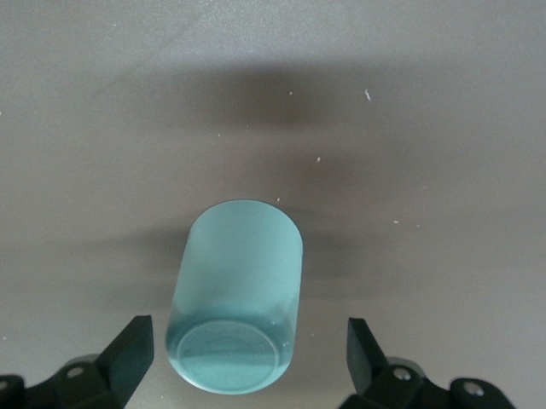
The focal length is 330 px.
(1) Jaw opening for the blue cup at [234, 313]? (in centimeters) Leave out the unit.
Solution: 6.0
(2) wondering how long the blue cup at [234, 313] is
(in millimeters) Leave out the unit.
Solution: 103
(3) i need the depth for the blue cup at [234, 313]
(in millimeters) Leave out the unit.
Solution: 131
